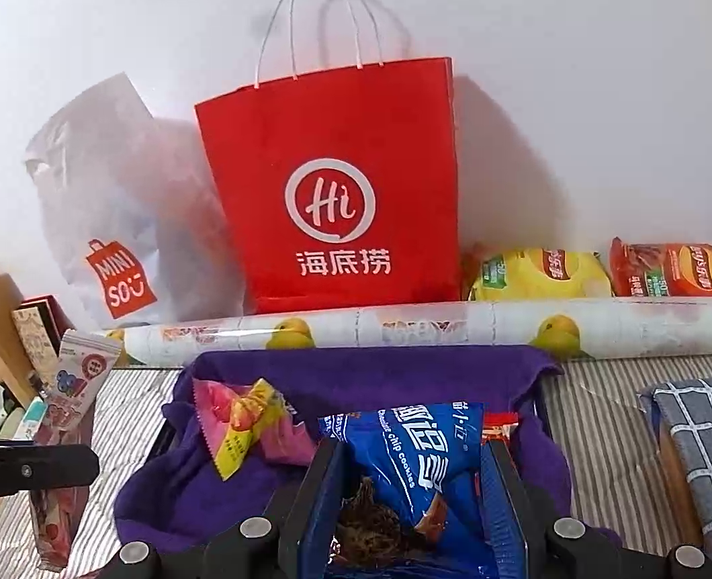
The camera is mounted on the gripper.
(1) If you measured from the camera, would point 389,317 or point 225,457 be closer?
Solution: That would be point 225,457.
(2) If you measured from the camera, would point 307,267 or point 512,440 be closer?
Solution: That would be point 512,440.
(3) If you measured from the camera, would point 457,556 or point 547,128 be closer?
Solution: That would be point 457,556.
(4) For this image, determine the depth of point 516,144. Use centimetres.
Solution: It's 42.0 cm away.
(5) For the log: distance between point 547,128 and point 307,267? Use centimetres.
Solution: ~30.4 cm
